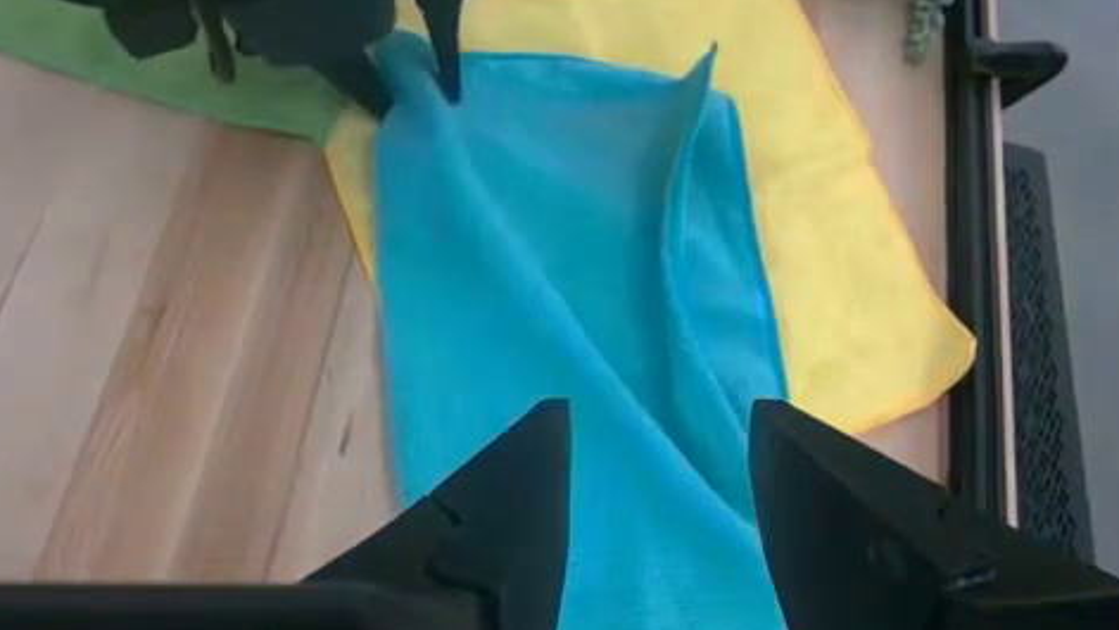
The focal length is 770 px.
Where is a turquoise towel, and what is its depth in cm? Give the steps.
Pixel: (571, 267)
Opposite edges: (388, 353), (780, 353)
Apparent size = 780 - 388 = 392 px
True size ≈ 19.1 cm
Depth = focal length * true size / apparent size = 770 * 19.1 / 392 = 37.5 cm
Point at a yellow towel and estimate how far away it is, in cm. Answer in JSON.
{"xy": [877, 341], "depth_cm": 42.3}
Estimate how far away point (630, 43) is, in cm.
42.8
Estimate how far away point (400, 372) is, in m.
0.335
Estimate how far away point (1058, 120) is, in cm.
183.2
